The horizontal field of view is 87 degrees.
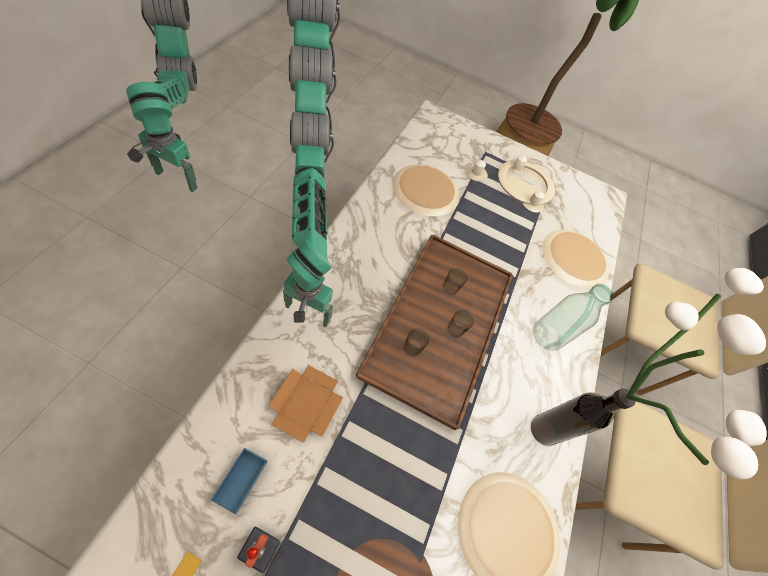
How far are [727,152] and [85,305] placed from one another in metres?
4.406

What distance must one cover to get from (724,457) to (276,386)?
3.159ft

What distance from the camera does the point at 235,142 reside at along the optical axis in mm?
2630

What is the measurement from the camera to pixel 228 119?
2.726 m

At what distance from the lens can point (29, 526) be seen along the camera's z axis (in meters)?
1.473

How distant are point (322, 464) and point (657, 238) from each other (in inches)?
116.40

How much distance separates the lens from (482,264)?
1.456 meters

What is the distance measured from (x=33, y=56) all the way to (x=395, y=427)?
2.544 m

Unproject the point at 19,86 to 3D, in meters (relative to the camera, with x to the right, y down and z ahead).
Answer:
(-1.842, -1.018, 2.032)

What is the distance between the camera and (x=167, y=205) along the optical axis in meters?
2.287

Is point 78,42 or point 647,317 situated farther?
point 78,42

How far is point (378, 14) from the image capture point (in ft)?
11.360

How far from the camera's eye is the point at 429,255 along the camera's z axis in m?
1.432

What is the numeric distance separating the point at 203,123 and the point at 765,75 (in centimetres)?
376.2

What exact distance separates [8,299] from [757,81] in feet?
15.091

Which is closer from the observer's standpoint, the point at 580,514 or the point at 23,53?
the point at 580,514

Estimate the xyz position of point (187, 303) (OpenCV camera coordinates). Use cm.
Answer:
(-98.4, 7.8, 201.5)

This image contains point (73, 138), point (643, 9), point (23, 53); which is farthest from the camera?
point (643, 9)

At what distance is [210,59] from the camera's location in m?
3.012

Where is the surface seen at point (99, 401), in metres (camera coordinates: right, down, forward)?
(-1.218, 0.486, 1.721)

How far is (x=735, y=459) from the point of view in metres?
0.573

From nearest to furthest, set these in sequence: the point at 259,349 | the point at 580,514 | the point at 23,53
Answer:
the point at 259,349 → the point at 580,514 → the point at 23,53

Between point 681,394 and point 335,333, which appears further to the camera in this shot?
point 681,394
